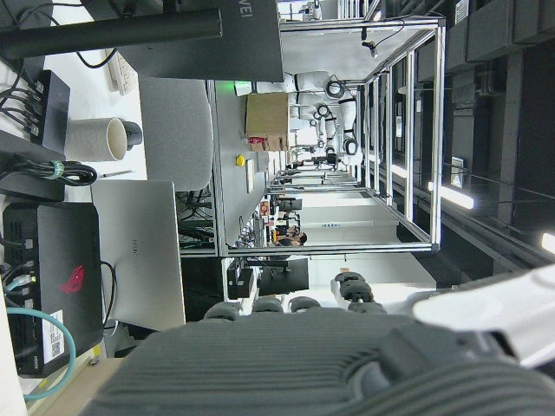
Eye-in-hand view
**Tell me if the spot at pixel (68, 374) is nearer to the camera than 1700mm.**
Yes

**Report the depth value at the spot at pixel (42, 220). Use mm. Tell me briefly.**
657mm or so.

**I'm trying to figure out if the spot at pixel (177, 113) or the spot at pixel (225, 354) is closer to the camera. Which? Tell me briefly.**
The spot at pixel (225, 354) is in front.

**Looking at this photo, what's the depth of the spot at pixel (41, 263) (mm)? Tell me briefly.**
Close to 652mm.

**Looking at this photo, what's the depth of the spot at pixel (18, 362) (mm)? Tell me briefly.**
It's about 598mm away.

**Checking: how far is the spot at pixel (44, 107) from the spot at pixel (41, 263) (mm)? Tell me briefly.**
~278mm

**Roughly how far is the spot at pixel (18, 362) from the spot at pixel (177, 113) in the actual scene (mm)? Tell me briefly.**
roughly 817mm

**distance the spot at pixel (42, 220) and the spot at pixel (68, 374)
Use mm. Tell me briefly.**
About 260mm, straight-line.

